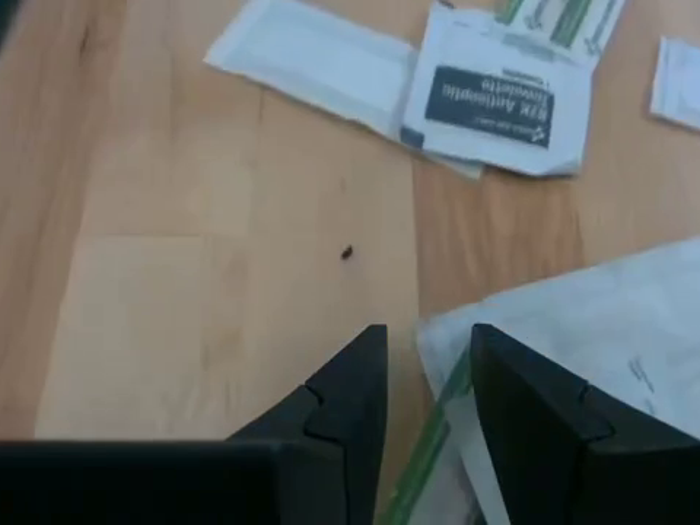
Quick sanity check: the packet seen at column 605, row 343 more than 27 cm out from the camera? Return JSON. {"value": false}
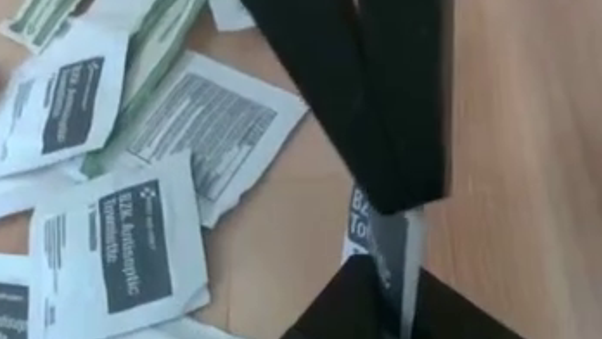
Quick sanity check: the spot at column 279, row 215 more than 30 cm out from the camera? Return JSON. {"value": false}
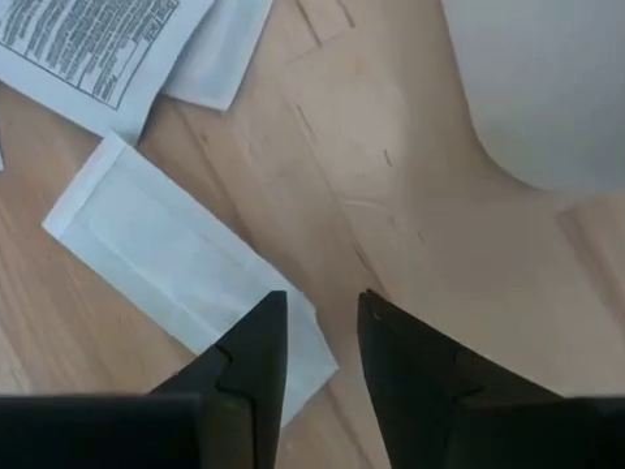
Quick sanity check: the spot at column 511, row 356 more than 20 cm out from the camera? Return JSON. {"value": false}
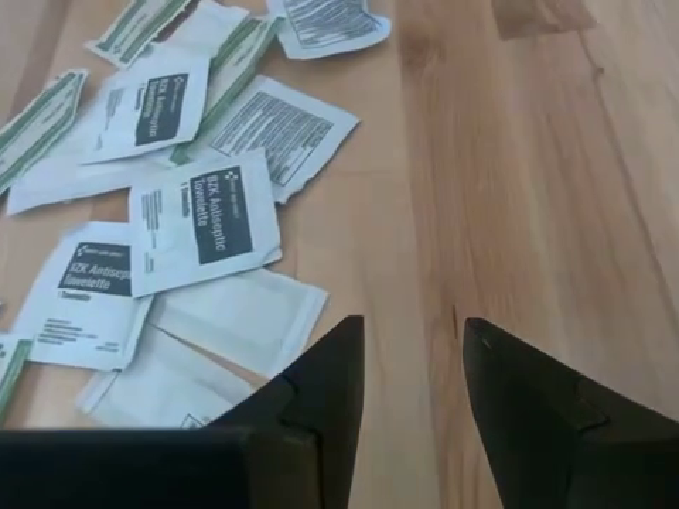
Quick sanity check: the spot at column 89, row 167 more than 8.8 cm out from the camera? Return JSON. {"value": true}
